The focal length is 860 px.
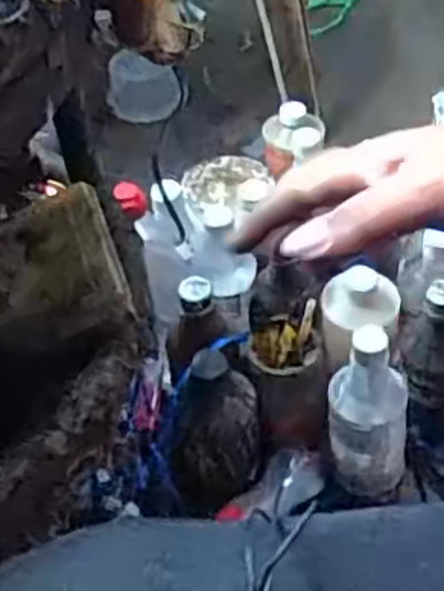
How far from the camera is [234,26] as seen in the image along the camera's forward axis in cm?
135.8

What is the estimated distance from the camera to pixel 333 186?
37.3cm

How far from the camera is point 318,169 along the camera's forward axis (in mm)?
380

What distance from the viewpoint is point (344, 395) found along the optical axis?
74.7 centimetres

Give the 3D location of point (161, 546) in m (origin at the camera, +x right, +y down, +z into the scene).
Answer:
(-0.021, 0.093, 0.352)

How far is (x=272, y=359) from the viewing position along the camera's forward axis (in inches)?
31.23

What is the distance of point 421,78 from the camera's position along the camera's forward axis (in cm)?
127.5

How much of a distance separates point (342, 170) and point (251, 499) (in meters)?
0.487

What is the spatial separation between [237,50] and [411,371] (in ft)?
2.402

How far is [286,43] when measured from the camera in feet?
3.385

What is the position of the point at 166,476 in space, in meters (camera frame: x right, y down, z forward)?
(-0.044, 0.146, 0.763)

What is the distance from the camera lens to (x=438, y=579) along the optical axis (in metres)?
0.335

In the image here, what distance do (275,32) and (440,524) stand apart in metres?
0.772

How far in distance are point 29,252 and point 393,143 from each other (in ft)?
1.047

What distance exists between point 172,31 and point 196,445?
1.256ft

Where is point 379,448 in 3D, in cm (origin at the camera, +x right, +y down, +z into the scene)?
(14.0, 13.3, 78.6)

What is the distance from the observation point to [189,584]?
0.330 metres
